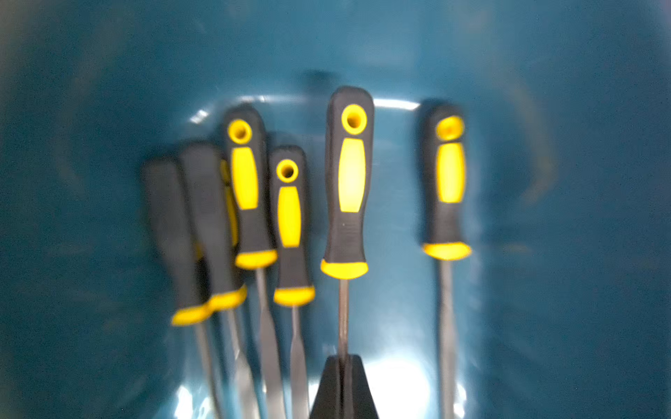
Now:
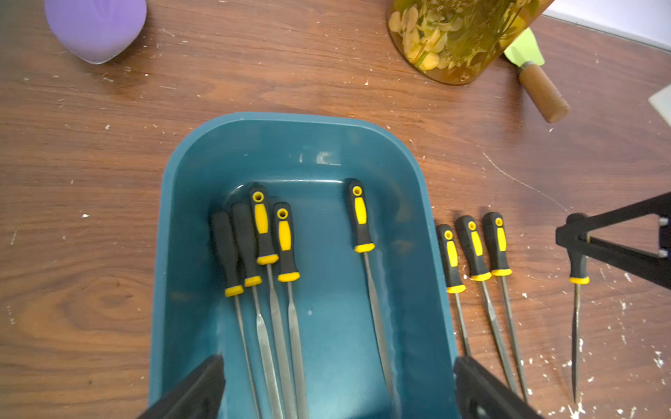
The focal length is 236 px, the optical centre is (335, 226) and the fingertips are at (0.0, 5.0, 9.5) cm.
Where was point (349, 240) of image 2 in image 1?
[417, 230]
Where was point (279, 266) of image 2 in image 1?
[278, 274]
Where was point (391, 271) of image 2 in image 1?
[492, 303]
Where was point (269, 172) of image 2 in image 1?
[268, 78]
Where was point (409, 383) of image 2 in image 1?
out of view
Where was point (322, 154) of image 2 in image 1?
[380, 45]
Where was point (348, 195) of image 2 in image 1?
[428, 138]
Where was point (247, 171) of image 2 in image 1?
[221, 75]
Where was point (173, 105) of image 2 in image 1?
out of view
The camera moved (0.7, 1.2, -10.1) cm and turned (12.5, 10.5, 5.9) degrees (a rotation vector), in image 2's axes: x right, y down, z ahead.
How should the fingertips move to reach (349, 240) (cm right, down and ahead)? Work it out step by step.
Same point in image 1: (417, 230)
Lens distortion: small
With the camera's turn undone = (417, 230) rotated by (-12.5, -10.5, -5.9) degrees = (375, 275)
Disparity in y = 275 - 240 = 35 px
Pixels from centre = 275 - 226 = 49 px
Depth = (focal length * move down - pixels from centre * move ahead) / disparity = (236 * 1.2 - 49 * (-10.1)) / 35 = (283.2 - (-494.9)) / 35 = 778.1 / 35 = 22.2 cm
Right of the camera = (x - centre x) * depth / focal length = (349 - 335) * 22.2 / 236 = 1.3 cm
Down from the camera = (y - centre y) * depth / focal length = (240 - 226) * 22.2 / 236 = 1.3 cm
Offset = (right, down, depth) - fingertips = (1.3, 1.3, 22.2) - (0.0, 5.0, 9.5) = (1.3, -3.7, 12.7) cm
Between the fingers? no
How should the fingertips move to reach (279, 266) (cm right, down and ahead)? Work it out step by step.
Same point in image 1: (278, 274)
Lens distortion: small
With the camera's turn undone = (278, 274) rotated by (-12.5, -10.5, -5.9) degrees = (232, 346)
Disparity in y = 346 - 266 = 80 px
Pixels from centre = 346 - 226 = 120 px
Depth = (focal length * move down - pixels from centre * move ahead) / disparity = (236 * 1.2 - 120 * (-10.1)) / 80 = (283.2 - (-1212)) / 80 = 1495.2 / 80 = 18.7 cm
Right of the camera: about -4.4 cm
Down from the camera: about 3.0 cm
Offset = (right, down, depth) - fingertips = (-4.4, 3.0, 18.7) - (0.0, 5.0, 9.5) = (-4.4, -2.0, 9.2) cm
Between the fingers? no
